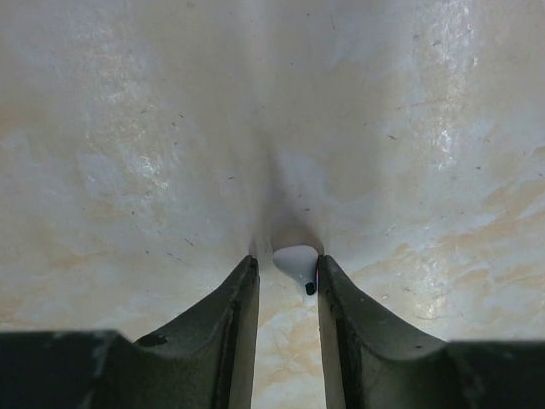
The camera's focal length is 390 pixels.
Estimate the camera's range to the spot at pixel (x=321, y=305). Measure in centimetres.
12.9 cm

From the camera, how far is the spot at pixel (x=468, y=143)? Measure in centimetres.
12.4 cm

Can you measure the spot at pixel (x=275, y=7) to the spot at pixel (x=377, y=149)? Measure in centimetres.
5.2 cm

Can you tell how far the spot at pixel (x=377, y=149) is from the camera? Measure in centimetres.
12.5 cm

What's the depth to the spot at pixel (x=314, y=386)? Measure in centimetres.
19.8 cm

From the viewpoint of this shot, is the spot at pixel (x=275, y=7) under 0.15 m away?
Yes

